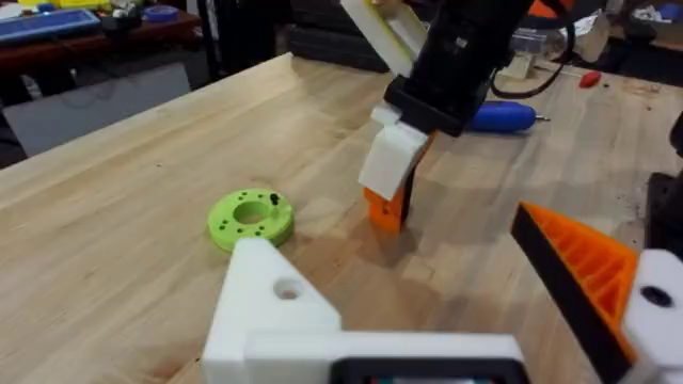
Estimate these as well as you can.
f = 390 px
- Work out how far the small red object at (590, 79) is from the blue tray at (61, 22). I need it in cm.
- The direct distance between the small red object at (590, 79) and the blue tray at (61, 22) works out to 151.6 cm.
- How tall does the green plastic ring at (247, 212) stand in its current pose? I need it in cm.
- The green plastic ring at (247, 212) rises 2.3 cm from the work surface.
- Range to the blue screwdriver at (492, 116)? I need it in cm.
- Judging by eye, the blue screwdriver at (492, 116) is 58.1 cm from the camera.
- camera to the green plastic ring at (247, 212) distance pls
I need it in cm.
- The green plastic ring at (247, 212) lies at roughly 43.1 cm from the camera.
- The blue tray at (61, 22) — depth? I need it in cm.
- The blue tray at (61, 22) lies at roughly 126.0 cm from the camera.
